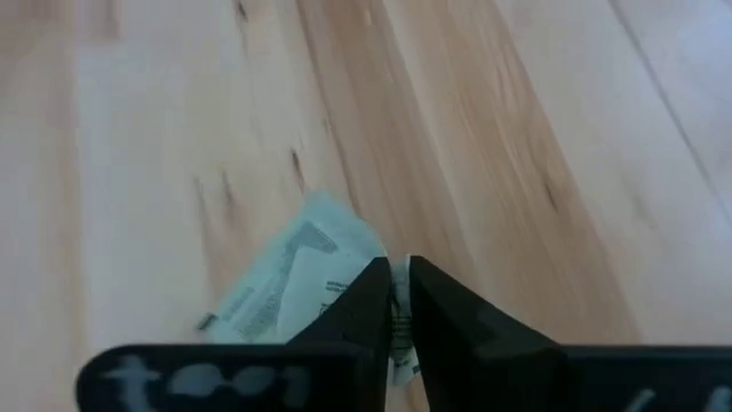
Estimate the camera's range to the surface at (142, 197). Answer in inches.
Roughly 5.2 in from the viewpoint.
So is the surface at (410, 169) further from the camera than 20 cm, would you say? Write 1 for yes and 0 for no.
0
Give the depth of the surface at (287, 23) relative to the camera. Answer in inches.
5.8 in or so.
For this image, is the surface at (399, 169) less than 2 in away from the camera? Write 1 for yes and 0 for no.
0
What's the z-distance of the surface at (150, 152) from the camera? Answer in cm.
About 13.6 cm.
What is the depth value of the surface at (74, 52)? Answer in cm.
Looks like 14.9 cm.
